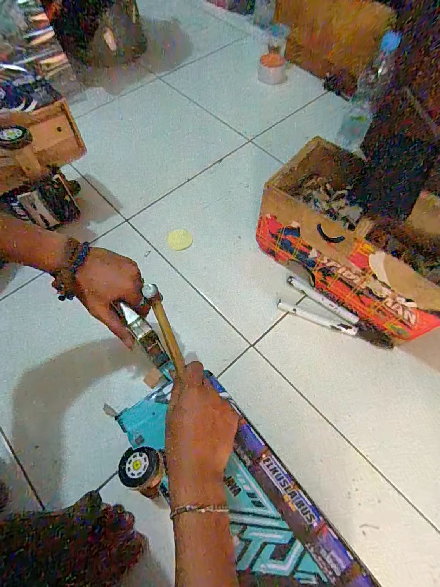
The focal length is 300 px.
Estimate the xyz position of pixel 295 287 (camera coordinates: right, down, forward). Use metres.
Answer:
(0.148, -0.013, 0.588)

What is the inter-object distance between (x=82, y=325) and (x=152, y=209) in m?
0.297

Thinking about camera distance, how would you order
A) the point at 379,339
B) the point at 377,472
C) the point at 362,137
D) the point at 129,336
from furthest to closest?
1. the point at 362,137
2. the point at 379,339
3. the point at 377,472
4. the point at 129,336

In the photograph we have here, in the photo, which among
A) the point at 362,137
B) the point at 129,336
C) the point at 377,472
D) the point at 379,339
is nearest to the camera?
the point at 129,336

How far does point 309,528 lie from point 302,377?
22.0 cm

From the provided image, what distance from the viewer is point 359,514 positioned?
1.420ft

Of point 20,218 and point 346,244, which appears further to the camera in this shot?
point 20,218

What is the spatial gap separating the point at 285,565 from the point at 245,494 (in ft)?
0.249

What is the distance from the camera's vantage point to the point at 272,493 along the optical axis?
1.163ft

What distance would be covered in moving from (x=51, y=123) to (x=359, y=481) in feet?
2.525

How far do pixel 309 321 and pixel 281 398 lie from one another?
15.0 centimetres

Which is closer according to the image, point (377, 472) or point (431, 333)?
point (377, 472)

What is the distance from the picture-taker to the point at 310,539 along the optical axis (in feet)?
1.102

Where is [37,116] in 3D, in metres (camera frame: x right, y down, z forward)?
(-0.303, -0.294, 0.495)

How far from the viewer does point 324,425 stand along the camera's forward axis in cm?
48.6

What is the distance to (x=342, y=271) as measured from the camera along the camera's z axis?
514 mm

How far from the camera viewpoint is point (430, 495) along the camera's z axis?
0.446m

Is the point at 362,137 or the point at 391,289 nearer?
the point at 391,289

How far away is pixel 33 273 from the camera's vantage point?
59.5 cm

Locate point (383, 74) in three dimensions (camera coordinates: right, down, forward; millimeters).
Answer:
(336, -449, 614)

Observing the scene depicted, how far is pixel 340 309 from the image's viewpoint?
0.560m

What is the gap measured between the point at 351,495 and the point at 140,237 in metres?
0.599

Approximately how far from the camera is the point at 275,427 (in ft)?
1.597
